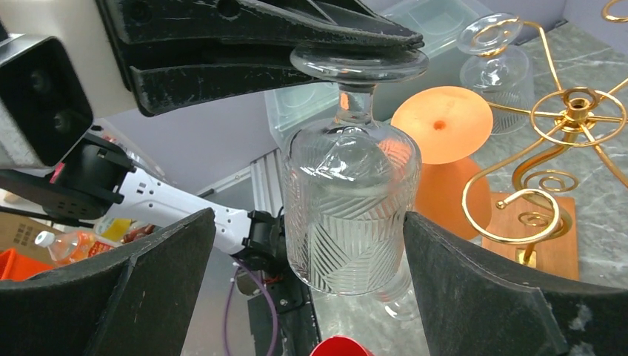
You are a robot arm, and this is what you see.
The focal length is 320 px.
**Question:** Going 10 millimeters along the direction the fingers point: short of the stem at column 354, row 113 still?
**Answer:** yes

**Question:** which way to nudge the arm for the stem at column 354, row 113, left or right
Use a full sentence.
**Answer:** Aligning the TCP with the stem at column 354, row 113 requires a shift to the right.

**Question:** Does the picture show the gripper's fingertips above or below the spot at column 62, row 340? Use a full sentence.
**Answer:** The gripper's fingertips appear above the spot at column 62, row 340 in the picture.

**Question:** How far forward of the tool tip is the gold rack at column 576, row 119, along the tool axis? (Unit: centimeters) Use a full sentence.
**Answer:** The forward offset of the gold rack at column 576, row 119 from the gripper's fingertips along the gripper's axis is 10 centimeters.

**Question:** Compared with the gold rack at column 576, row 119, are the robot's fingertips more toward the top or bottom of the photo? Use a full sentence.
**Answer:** The robot's fingertips are nearer the bottom of the photo than the gold rack at column 576, row 119.

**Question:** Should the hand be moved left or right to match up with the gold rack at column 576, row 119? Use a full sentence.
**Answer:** Measured against the claw, the gold rack at column 576, row 119 lies right.

